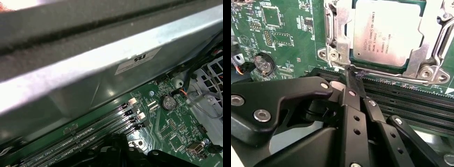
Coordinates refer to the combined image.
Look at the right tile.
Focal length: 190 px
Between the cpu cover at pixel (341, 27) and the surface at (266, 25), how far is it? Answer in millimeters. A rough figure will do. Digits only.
73

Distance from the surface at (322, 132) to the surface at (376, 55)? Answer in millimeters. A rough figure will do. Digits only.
74

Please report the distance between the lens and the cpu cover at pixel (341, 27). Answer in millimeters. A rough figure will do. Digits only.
131

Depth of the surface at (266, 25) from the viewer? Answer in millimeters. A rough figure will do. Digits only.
161

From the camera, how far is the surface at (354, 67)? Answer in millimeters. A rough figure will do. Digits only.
149

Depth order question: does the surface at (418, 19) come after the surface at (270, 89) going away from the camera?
Yep.

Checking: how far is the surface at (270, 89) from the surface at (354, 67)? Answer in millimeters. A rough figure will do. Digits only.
77

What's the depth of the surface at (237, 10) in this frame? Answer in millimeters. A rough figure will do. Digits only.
161

